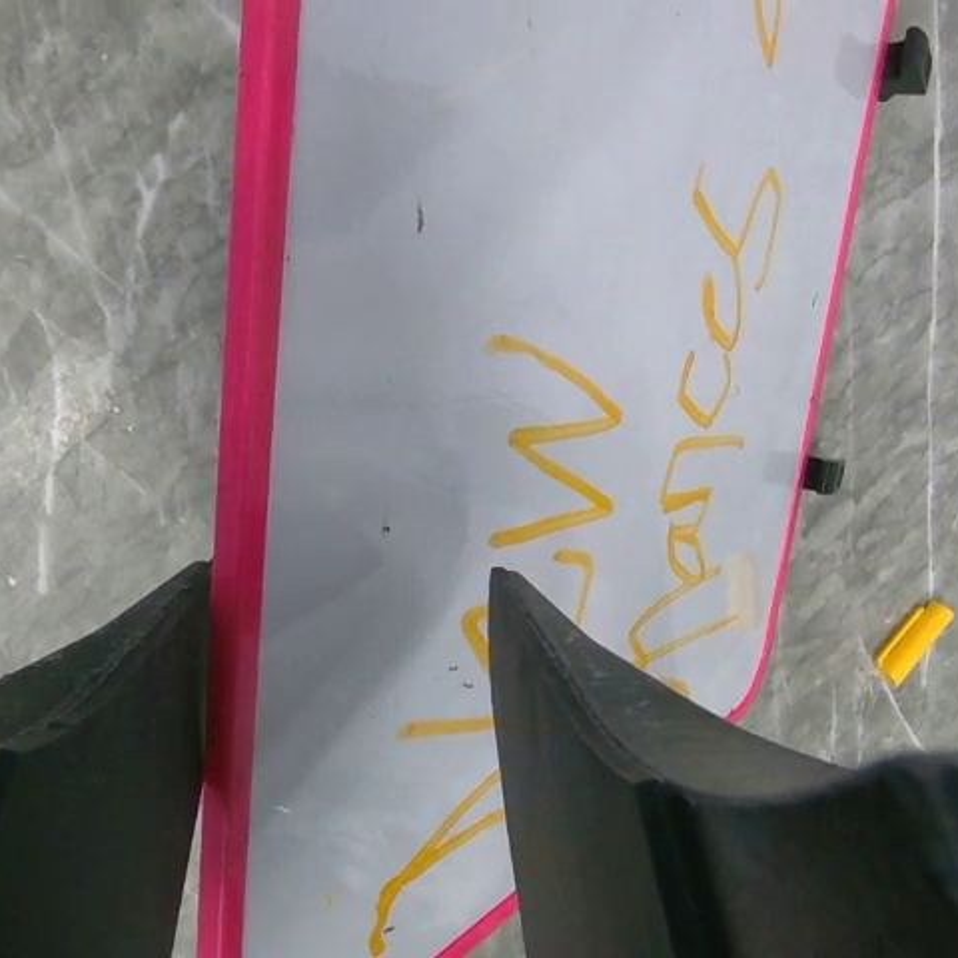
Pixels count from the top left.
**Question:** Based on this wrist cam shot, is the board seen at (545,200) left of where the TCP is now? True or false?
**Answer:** False

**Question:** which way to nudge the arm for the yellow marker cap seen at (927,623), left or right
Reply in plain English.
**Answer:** Right for the yellow marker cap seen at (927,623).

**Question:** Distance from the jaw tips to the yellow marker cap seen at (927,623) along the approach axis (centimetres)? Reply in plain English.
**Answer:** Roughly 11.7 centimeters ahead of the tips.

